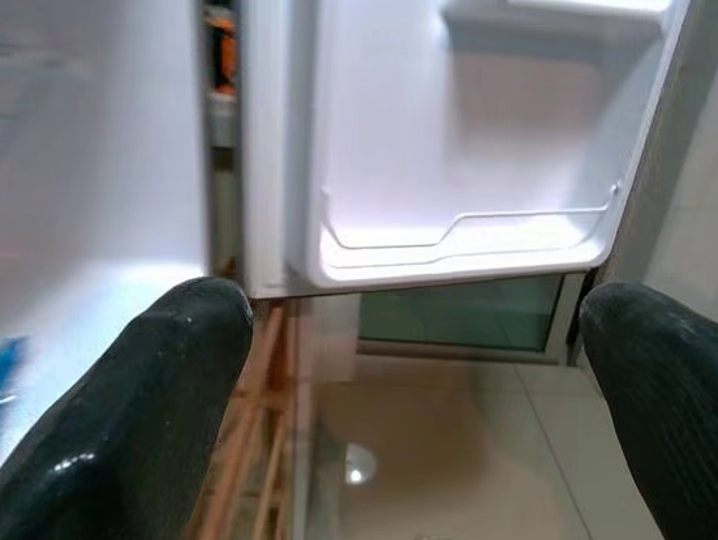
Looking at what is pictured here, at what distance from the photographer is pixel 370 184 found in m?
0.426

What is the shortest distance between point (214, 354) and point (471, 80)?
1.256 ft

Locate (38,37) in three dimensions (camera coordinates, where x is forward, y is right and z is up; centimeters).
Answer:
(34.1, -20.6, 15.0)

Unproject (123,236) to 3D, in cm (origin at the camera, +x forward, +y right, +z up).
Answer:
(40.5, -17.8, 2.5)

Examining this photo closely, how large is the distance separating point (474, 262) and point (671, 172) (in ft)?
2.636

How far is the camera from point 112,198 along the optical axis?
0.392 m

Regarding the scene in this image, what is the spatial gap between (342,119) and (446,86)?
0.087 m

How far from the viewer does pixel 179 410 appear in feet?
0.233

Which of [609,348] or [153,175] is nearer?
[609,348]

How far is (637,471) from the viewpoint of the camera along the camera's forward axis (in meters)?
0.081

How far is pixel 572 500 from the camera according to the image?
98.8 cm

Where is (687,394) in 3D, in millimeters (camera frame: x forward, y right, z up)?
(69, 43, -16)

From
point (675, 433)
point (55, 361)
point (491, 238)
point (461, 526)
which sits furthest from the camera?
point (461, 526)

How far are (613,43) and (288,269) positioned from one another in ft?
1.051

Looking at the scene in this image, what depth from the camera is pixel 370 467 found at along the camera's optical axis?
3.385 ft

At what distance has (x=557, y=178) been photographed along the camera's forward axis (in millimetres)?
480

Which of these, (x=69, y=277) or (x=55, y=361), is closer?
(x=55, y=361)

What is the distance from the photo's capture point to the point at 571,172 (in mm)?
482

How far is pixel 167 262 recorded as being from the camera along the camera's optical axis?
41.8cm

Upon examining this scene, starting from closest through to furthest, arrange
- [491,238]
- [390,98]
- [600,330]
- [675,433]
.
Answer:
[675,433]
[600,330]
[390,98]
[491,238]

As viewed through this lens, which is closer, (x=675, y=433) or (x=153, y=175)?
(x=675, y=433)

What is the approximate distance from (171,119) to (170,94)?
0.017 m

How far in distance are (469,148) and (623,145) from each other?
0.477 feet
